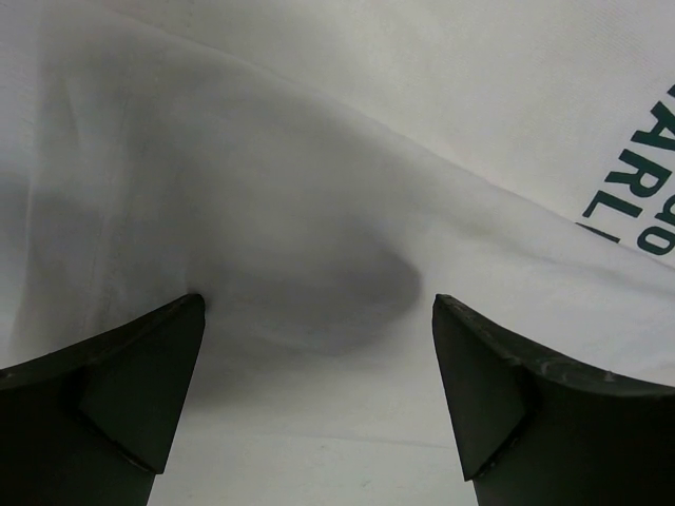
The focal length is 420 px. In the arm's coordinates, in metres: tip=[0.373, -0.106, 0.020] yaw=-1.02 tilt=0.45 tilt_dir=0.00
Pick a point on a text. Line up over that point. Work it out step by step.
Text: pixel (633, 190)
Going straight down, the gripper lands at: (310, 291)
Offset right in the picture ≈ 0.131 m
Offset up in the picture ≈ 0.031 m
Picture right, in the arm's axes = (cos(yaw), sin(yaw)) = (cos(-1.02), sin(-1.02)) = (0.523, -0.852)
Picture up, in the arm's axes = (-sin(yaw), cos(yaw)) = (0.852, 0.523)
Move = offset right × picture right + offset up × picture up = 0.131 × (0.523, -0.852) + 0.031 × (0.852, 0.523) = (0.095, -0.095) m
New position = tip + move = (0.373, -0.106) + (0.095, -0.095) = (0.468, -0.201) m
Distance to move = √(0.095² + (-0.095)²) = 0.134 m
Lined up before moving (within 0.02 m)? 0.134 ≥ 0.02, so no
